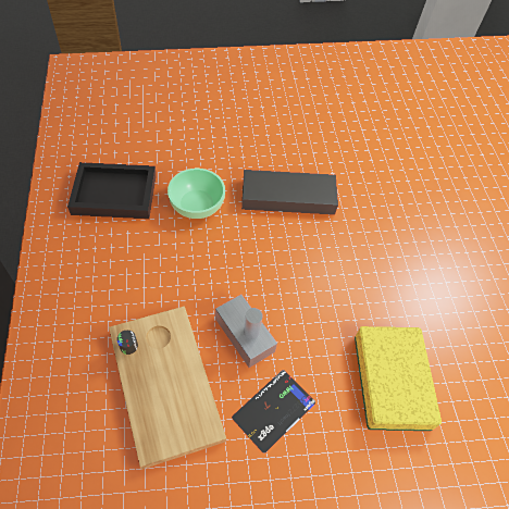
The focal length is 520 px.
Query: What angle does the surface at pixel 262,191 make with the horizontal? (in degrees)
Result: approx. 0 deg
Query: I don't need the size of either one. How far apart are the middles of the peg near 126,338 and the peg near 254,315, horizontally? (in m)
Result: approx. 0.147 m
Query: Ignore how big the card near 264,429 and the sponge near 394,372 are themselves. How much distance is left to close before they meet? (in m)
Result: approx. 0.055 m
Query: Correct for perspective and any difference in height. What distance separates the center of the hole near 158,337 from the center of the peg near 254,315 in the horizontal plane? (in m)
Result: approx. 0.112 m
